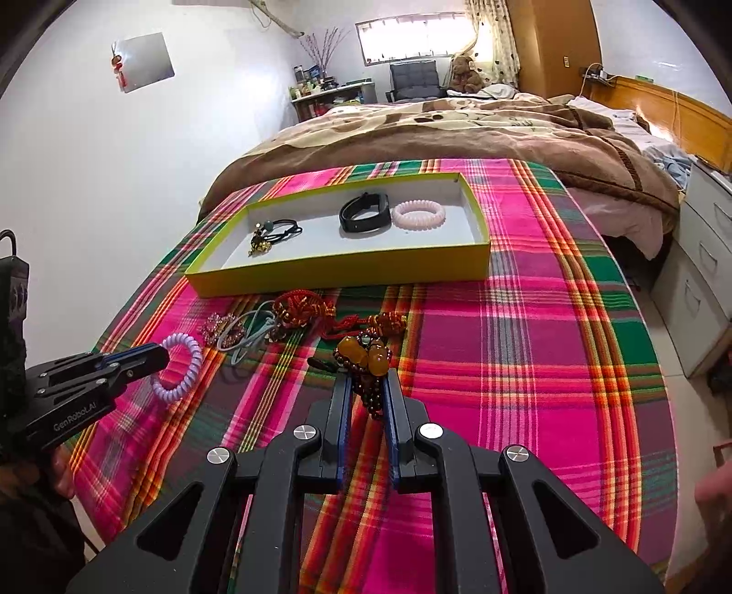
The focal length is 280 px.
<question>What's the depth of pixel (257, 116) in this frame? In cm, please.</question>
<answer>Approximately 178.9 centimetres.</answer>
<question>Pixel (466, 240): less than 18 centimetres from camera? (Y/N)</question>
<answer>N.</answer>
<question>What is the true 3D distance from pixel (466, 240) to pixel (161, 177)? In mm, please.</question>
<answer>Approximately 1669 millimetres.</answer>
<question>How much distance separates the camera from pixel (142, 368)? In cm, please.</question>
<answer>Approximately 14.9 centimetres.</answer>
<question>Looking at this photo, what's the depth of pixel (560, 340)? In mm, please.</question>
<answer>Approximately 148 millimetres.</answer>
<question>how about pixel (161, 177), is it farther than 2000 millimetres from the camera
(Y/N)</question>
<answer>N.</answer>
